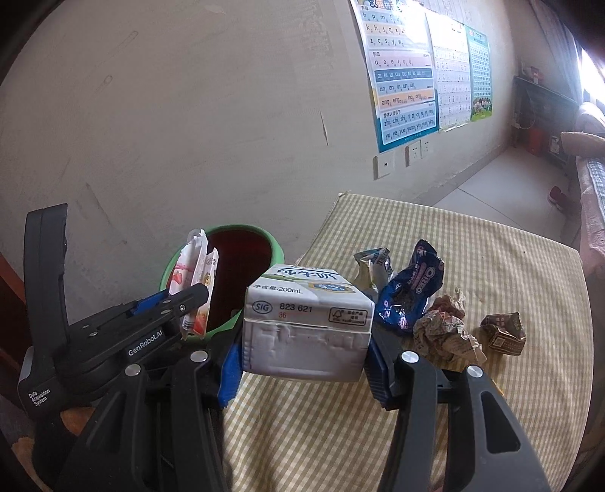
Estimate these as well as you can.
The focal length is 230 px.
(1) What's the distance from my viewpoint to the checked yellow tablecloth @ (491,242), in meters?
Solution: 0.295 meters
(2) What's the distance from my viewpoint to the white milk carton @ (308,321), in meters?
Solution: 0.086 meters
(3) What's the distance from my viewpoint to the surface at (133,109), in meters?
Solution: 0.309 meters
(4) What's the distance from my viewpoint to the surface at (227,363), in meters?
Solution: 0.071 meters
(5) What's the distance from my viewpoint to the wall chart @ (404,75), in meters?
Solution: 0.555 meters
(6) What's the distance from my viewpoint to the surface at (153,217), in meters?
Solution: 0.469 meters
